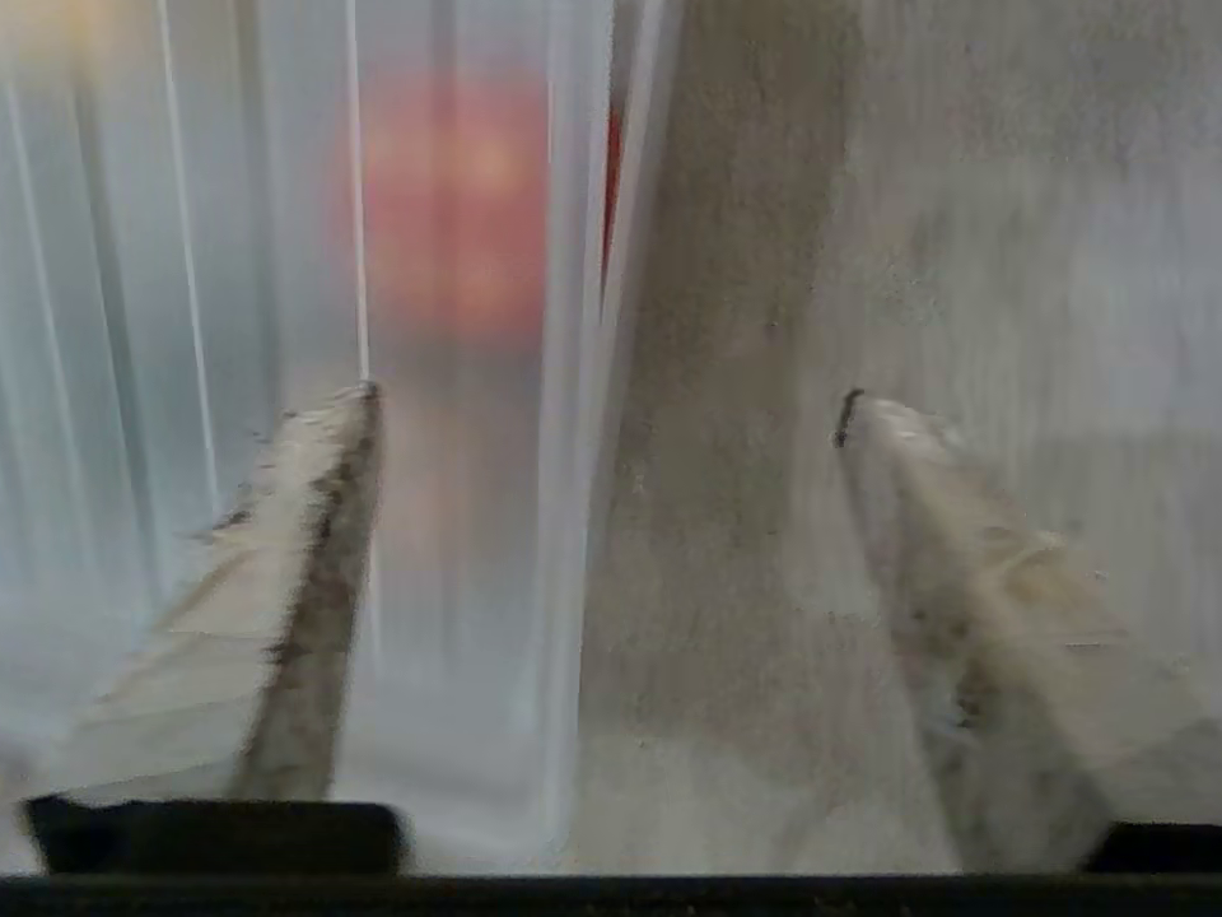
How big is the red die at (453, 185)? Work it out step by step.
Actual size ≈ 6.4 cm
Edges: (449, 337), (456, 80)
Size in pixels = √((456 - 449)² + (337 - 80)²) = 257 px
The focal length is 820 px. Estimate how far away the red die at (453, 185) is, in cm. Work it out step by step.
Depth = focal length · actual size / size in pixels = 820 · 6.4 / 257 = 20.4 cm
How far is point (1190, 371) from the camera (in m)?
0.171
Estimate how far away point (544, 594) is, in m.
0.239
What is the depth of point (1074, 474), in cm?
18.4
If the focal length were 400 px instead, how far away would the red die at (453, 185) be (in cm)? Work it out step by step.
Depth = focal length · actual size / size in pixels = 400 · 6.4 / 257 = 10.0 cm
